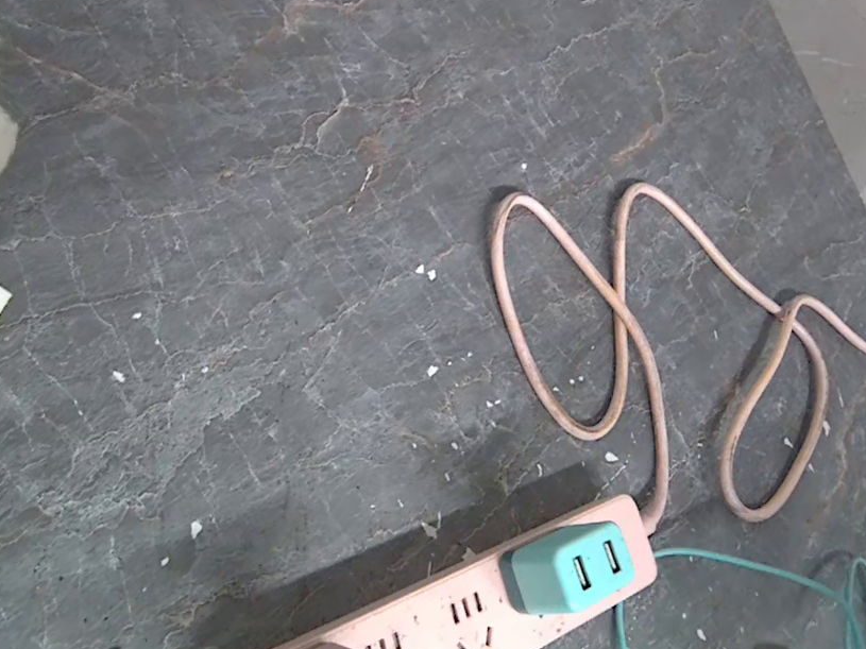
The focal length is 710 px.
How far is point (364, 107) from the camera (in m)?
0.41
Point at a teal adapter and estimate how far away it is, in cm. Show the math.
Position in the image: (565, 569)
Opposite edges: (508, 587), (629, 552)
Apparent size = √((629 - 508)² + (587 - 552)²) = 126 px
Actual size ≈ 5.4 cm
Distance = focal length × actual size / apparent size = 710 × 5.4 / 126 = 30.4 cm
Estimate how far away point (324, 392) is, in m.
0.34
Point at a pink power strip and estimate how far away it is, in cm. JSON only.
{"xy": [445, 635], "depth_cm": 30.6}
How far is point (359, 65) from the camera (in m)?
0.42
